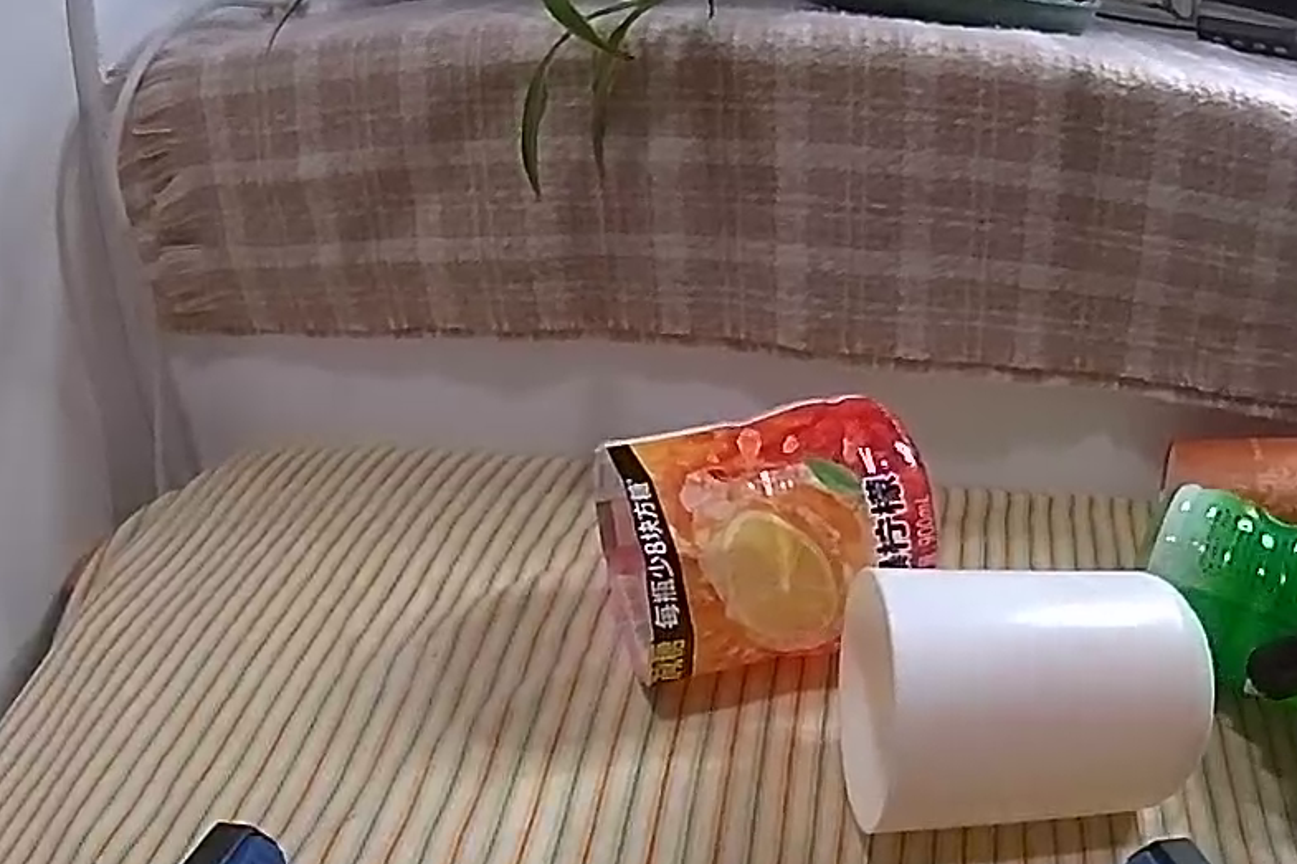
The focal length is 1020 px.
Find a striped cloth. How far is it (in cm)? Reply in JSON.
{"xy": [1142, 208], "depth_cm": 35.1}
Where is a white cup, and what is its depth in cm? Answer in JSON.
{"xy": [985, 693], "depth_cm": 24.6}
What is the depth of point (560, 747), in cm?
31.3
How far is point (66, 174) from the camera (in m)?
0.370
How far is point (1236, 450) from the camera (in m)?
0.359
